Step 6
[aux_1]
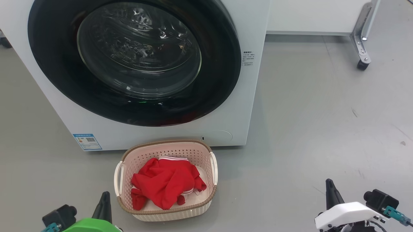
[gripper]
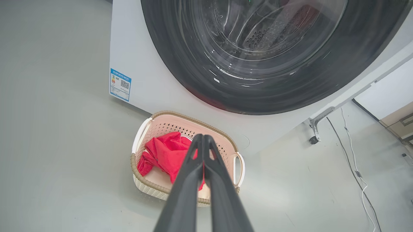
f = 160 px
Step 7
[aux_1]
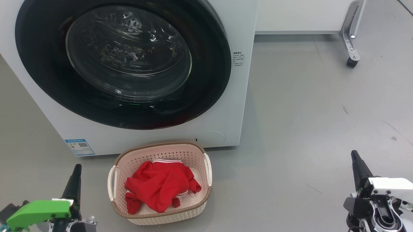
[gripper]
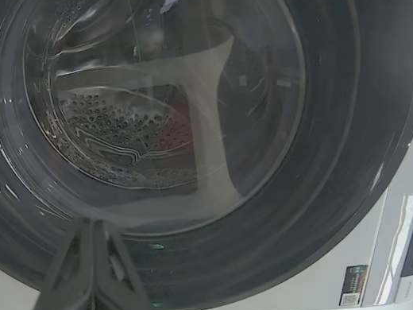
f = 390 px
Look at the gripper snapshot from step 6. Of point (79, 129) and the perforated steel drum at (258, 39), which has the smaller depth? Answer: The perforated steel drum at (258, 39).
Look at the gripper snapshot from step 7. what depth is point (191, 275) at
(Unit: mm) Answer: 386 millimetres.
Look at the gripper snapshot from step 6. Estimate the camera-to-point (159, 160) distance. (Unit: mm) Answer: 372 millimetres.
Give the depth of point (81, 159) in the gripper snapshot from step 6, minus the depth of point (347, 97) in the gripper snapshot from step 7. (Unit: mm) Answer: 54 millimetres.
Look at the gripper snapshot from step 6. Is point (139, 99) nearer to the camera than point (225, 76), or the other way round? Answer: Point (225, 76).
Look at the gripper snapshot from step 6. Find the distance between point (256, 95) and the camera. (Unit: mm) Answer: 380 millimetres.
